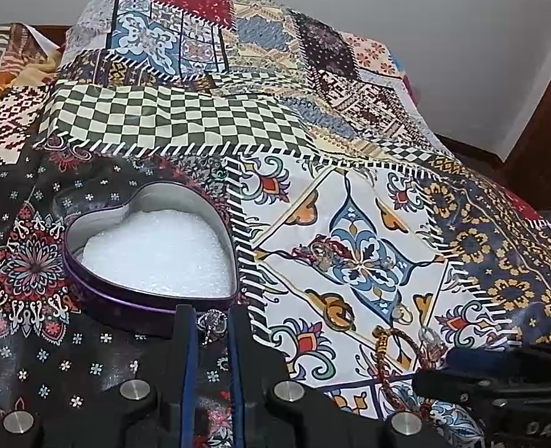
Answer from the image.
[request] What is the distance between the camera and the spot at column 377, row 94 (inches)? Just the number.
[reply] 30.3
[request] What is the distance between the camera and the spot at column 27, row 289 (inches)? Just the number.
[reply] 7.2
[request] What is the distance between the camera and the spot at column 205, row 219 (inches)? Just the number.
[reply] 9.4
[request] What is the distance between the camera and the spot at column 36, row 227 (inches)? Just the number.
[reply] 8.3
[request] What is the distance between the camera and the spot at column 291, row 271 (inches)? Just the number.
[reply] 10.3
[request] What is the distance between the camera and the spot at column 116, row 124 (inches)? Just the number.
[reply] 12.1
